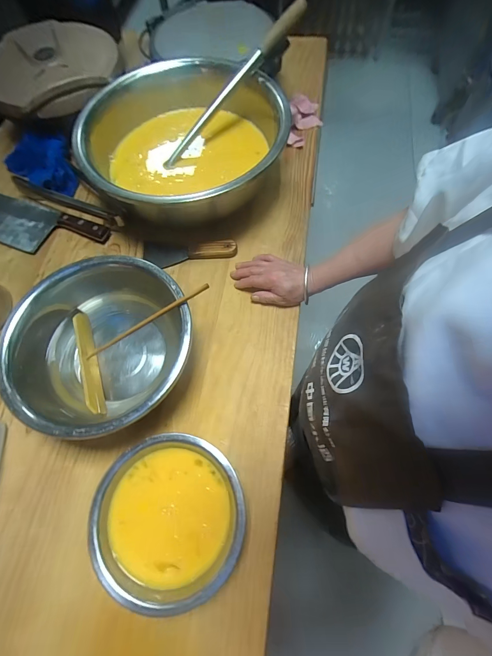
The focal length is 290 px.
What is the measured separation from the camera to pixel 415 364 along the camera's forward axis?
19.1 cm

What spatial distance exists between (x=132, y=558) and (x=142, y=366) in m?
0.267

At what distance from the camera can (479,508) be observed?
15.3 centimetres

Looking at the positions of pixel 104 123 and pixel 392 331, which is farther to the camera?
pixel 104 123

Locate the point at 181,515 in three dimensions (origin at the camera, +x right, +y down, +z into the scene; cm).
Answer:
(-8.5, 25.0, 37.1)

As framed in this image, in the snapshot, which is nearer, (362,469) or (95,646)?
(362,469)

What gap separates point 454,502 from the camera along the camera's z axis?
163mm

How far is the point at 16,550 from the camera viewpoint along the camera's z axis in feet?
1.278

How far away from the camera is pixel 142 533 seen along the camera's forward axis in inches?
14.14

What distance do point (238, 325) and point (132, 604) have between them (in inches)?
15.76

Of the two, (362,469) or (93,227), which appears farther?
(93,227)

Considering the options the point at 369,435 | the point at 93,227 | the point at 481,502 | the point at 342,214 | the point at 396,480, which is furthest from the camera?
the point at 342,214

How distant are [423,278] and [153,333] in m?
0.406

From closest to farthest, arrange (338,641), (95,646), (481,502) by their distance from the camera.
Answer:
(481,502)
(95,646)
(338,641)

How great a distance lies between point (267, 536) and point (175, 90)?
847mm

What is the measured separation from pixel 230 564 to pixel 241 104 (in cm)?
80.0

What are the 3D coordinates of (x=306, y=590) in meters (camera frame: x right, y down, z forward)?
(0.250, 1.081, 1.127)

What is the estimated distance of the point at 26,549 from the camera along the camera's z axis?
0.390m

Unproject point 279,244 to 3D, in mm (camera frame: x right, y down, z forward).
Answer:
(68, -164, 589)

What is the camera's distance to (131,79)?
60.0cm

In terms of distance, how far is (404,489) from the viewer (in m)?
0.189

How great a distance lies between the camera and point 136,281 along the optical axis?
497 millimetres

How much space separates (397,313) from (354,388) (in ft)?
0.229
